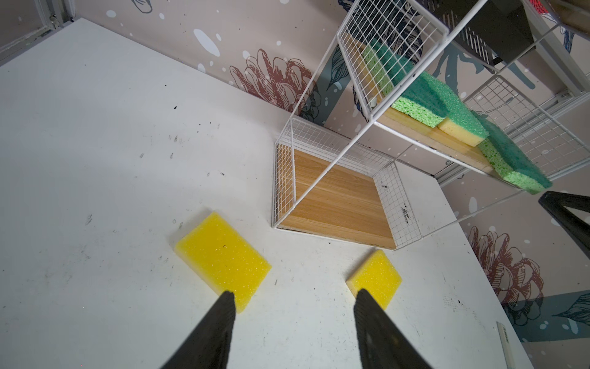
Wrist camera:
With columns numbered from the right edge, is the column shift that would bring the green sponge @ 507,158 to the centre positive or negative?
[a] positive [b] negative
a
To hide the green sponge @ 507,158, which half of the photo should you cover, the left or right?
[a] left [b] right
b
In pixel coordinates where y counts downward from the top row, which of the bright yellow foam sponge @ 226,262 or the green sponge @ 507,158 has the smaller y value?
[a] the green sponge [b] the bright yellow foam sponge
a
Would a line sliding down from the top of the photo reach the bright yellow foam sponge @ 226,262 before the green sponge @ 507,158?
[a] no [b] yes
a
